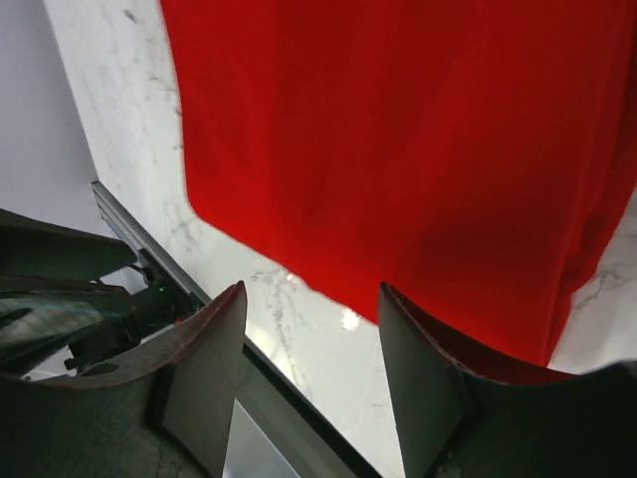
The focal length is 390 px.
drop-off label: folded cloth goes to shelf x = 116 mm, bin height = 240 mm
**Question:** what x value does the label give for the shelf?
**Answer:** 116 mm

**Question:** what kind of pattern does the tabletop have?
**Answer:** it's white with greyish, marble-like veins.

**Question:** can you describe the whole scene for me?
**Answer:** a piece of red fabric is spread over a pale marbled surface, seen up close from above. two dark gripper fingers reach in from the bottom of the view. there's a dark edge along the surface at the lower left, with some dark equipment next to it.

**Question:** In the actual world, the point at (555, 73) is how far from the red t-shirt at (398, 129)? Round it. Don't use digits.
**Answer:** six centimetres

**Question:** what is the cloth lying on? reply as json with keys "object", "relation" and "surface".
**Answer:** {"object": "red cloth", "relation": "on", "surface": "white marbled surface"}

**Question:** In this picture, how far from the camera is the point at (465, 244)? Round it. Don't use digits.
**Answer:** fifteen centimetres

